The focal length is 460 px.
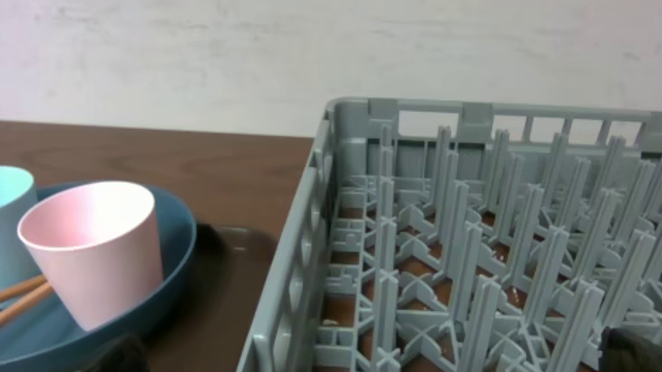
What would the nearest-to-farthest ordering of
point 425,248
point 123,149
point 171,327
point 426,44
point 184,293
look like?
point 171,327 → point 184,293 → point 425,248 → point 426,44 → point 123,149

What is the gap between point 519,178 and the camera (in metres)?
0.407

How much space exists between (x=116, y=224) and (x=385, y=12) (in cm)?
37.2

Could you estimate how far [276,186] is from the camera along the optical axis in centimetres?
50.7

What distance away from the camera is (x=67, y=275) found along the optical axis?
276mm

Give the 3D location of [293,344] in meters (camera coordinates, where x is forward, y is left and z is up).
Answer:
(0.240, 0.019, -0.083)

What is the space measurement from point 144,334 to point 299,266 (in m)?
0.129

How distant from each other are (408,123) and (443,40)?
0.422 feet

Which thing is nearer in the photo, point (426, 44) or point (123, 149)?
point (426, 44)

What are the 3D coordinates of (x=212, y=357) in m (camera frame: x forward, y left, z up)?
(0.305, 0.077, -0.113)

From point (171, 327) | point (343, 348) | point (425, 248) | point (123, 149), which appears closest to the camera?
point (343, 348)

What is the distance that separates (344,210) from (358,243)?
0.056 metres

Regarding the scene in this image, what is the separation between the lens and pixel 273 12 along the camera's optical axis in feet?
1.807

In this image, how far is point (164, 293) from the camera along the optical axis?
0.305m

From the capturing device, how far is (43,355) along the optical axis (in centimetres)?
24.8

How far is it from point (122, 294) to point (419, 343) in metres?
0.188

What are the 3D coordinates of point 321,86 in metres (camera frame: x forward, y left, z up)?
(0.584, 0.010, 0.124)

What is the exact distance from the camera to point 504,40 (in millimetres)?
524

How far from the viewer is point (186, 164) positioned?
1.815ft

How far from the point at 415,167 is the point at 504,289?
15.4 centimetres

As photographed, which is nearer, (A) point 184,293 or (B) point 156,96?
(A) point 184,293

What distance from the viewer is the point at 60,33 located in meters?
0.602

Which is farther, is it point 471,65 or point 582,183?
point 471,65
